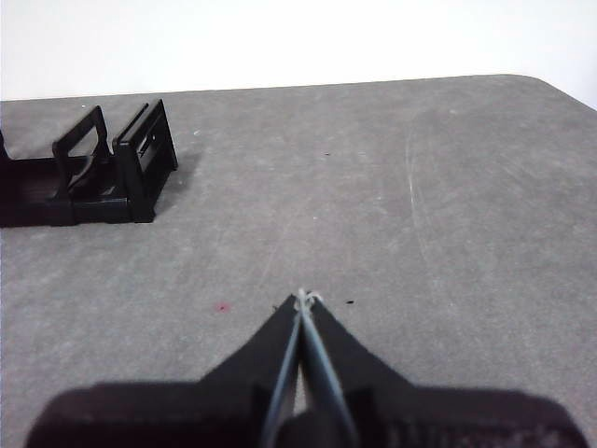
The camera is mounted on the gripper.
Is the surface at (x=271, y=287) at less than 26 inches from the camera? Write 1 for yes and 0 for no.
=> 1
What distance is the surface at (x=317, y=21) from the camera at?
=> 26.6 inches.
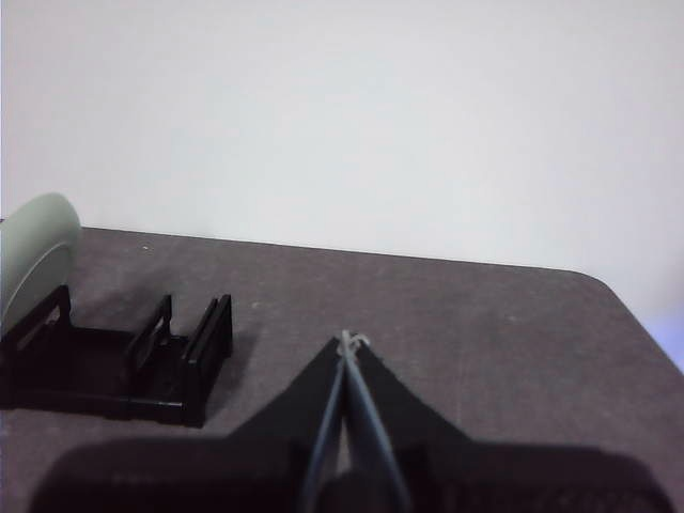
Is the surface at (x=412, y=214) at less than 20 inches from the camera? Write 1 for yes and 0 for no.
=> 0
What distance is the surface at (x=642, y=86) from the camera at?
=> 27.1 inches.
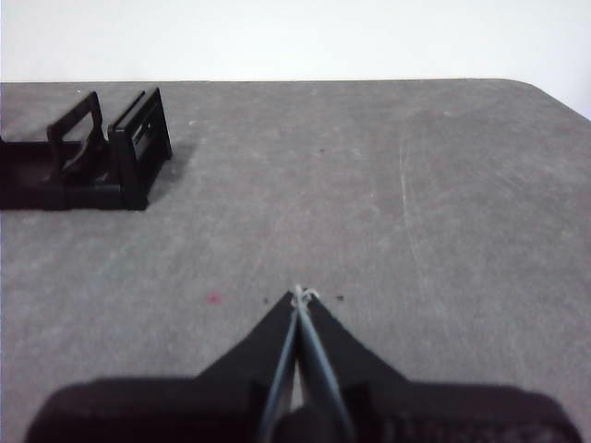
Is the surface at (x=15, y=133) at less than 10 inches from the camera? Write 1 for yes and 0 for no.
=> 0
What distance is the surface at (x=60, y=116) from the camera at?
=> 14.4 inches.
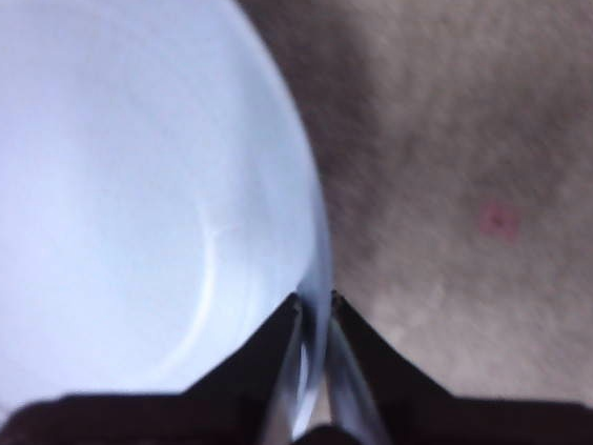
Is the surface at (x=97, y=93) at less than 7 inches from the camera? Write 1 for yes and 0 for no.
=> 1
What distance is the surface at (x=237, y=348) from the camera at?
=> 3.8 inches.
